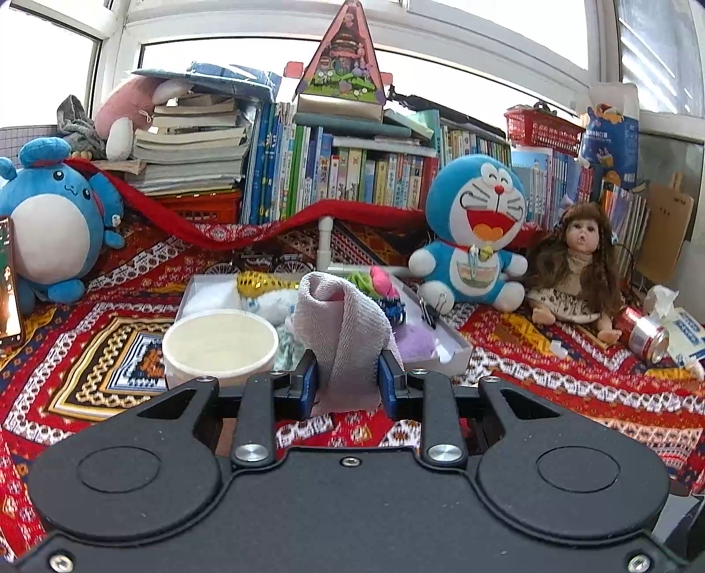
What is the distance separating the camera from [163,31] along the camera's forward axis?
52.3 cm

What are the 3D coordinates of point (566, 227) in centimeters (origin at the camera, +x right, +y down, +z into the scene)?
(40.0, -9.3, 50.7)

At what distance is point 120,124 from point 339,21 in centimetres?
45.8

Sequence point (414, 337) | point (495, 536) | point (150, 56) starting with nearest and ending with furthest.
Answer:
point (495, 536) → point (414, 337) → point (150, 56)

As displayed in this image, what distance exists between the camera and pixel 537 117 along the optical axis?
2.079 ft

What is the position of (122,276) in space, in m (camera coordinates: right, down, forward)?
(-0.372, -0.002, 0.444)

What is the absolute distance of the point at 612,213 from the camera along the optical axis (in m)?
0.660

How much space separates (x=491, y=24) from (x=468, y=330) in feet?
2.599

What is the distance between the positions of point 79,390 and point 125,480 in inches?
11.36

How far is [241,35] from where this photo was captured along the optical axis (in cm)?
58.3

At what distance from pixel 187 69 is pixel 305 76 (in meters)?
0.315

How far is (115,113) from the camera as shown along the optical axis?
394 millimetres

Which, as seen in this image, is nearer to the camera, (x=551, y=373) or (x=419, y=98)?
(x=551, y=373)

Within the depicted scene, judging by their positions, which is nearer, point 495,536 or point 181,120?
point 495,536

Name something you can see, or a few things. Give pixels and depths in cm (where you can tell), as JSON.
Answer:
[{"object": "long-haired doll", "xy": [577, 260], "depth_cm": 48.6}, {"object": "Doraemon plush", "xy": [476, 238], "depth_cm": 45.5}, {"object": "white plush", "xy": [271, 304], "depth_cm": 33.4}, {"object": "pale pink knitted cloth", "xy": [342, 335], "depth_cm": 13.0}, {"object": "red can", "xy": [643, 337]}, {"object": "purple plush", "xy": [417, 342], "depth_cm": 32.9}]

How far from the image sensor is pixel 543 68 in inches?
26.97

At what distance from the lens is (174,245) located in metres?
0.493

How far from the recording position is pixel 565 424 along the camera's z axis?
0.061 metres
